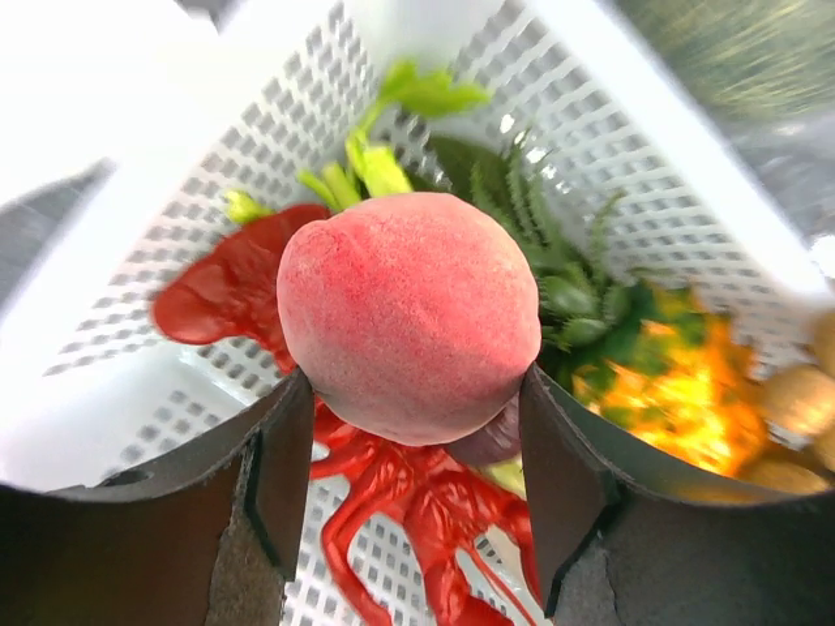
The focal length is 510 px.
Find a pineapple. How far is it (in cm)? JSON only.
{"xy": [654, 361], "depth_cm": 20.1}
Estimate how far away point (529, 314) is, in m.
0.130
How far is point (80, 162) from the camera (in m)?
0.229
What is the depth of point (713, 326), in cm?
21.2
